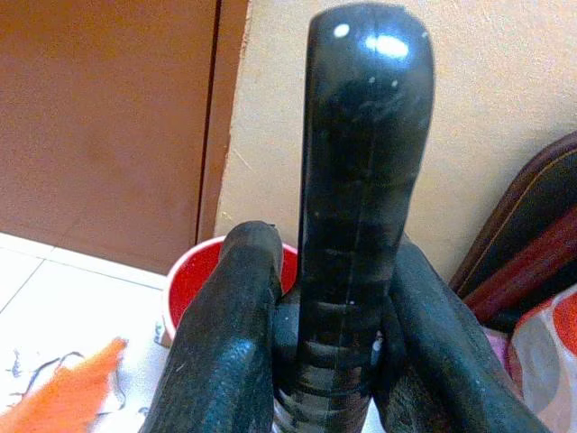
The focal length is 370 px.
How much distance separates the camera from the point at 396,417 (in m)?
0.065

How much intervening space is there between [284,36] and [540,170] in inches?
15.37

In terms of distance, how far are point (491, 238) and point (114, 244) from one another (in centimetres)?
74.8

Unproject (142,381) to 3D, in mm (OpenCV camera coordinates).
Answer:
(-288, 338, 717)

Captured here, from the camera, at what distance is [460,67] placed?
442mm

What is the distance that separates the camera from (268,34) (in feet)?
1.463

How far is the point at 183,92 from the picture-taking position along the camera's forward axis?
0.519m

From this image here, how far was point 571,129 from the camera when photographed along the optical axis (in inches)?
18.77

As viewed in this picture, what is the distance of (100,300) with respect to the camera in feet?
2.696

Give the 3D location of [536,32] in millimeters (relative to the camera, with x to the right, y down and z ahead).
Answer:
(277, -197, 404)

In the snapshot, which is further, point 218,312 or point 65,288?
point 65,288

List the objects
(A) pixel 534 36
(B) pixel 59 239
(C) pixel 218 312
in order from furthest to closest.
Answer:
(B) pixel 59 239 > (A) pixel 534 36 > (C) pixel 218 312

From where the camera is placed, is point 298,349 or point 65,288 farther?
point 65,288

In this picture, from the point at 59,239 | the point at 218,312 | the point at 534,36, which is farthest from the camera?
the point at 59,239

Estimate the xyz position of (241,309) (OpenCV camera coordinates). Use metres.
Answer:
(-0.008, 0.017, 0.061)

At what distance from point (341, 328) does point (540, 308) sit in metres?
0.626

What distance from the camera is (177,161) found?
2.018 feet

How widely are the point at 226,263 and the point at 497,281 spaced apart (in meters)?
0.641

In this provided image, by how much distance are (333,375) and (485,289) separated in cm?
65.0

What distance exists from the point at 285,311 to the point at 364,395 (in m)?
0.024

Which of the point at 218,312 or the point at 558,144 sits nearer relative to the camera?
the point at 218,312

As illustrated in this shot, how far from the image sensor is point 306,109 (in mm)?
56

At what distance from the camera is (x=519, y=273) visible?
21.83 inches
